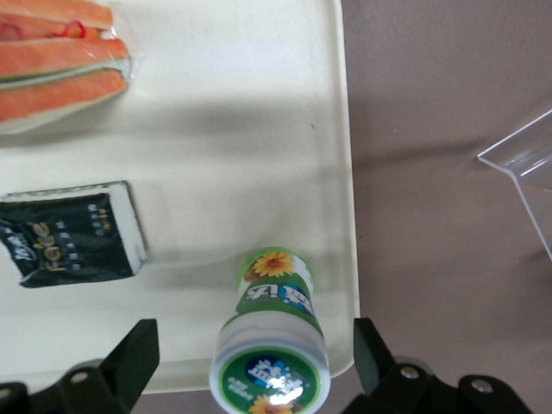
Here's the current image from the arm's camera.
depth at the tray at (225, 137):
189 millimeters
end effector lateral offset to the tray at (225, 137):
left: 21 millimeters
